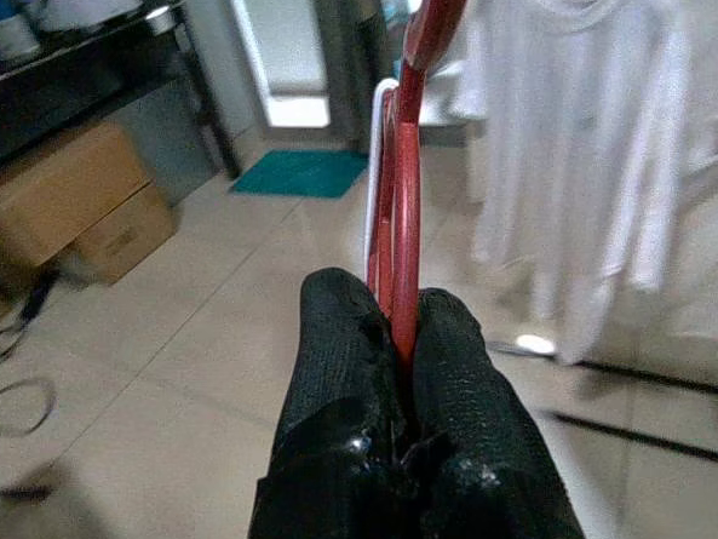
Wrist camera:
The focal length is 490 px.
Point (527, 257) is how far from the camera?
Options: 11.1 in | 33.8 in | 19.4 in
33.8 in
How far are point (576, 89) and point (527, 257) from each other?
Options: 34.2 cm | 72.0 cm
34.2 cm
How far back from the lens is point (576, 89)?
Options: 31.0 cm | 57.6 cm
57.6 cm
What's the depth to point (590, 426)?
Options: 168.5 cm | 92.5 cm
92.5 cm
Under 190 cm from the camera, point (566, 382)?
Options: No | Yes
Yes
